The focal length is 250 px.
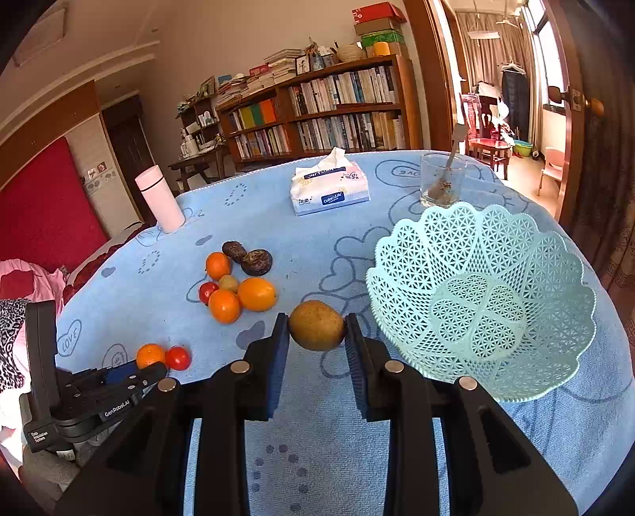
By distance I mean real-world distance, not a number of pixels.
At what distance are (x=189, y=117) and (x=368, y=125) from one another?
2.332m

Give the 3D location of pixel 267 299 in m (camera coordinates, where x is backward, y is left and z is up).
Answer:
(-0.250, 0.052, -0.043)

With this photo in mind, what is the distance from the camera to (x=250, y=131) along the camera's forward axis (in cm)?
178.6

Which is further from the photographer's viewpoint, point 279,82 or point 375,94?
point 279,82

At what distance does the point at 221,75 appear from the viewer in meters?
1.733

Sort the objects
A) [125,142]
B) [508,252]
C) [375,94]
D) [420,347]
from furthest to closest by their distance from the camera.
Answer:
[125,142]
[375,94]
[508,252]
[420,347]

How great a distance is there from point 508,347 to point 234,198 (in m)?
0.555

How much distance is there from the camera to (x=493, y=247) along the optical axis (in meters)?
0.222

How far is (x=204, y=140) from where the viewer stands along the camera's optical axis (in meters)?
2.262

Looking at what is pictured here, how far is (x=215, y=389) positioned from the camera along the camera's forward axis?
0.209 feet

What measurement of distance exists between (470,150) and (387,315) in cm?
290.2

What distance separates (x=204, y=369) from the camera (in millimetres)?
212

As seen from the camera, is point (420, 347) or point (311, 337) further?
point (420, 347)

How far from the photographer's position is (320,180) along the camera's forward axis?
0.384m

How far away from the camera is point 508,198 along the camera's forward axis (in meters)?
0.302

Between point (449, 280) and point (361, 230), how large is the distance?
14.0 cm

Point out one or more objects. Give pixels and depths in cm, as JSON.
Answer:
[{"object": "basket", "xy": [517, 246], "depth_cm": 20.1}, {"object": "brownish-yellow fruit", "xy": [317, 326], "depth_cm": 11.4}]

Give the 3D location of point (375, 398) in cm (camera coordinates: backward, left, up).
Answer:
(-6.8, -1.9, -4.5)
